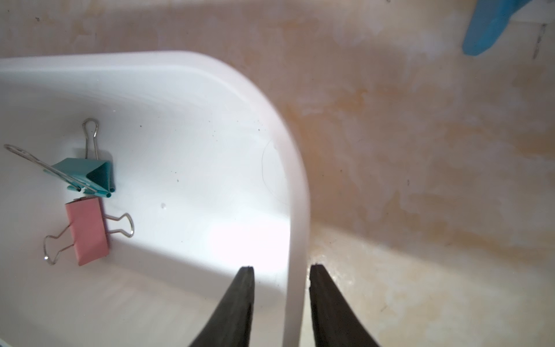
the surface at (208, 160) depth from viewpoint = 14.4 centimetres
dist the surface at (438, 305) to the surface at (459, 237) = 4.1 centimetres
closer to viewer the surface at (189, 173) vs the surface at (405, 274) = the surface at (405, 274)
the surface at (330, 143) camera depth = 12.3 centimetres
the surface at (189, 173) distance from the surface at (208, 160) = 2.0 centimetres
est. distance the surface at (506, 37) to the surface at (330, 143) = 9.5 centimetres
